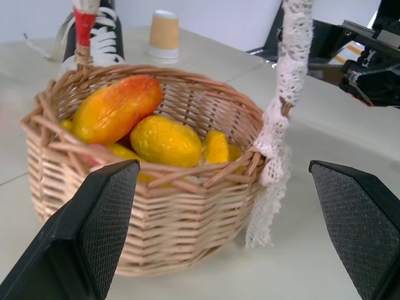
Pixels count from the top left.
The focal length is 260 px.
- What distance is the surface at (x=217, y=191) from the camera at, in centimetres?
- Its depth is about 16 centimetres.
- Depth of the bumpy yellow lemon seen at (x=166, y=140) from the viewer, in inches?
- It's about 9 inches away.
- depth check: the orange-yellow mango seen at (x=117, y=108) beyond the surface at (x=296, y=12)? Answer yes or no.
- yes
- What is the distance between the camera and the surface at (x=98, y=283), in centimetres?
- 7 centimetres, roughly.
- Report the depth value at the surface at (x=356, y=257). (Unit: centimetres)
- That's 7 centimetres.
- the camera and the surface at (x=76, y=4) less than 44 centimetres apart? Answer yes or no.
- yes
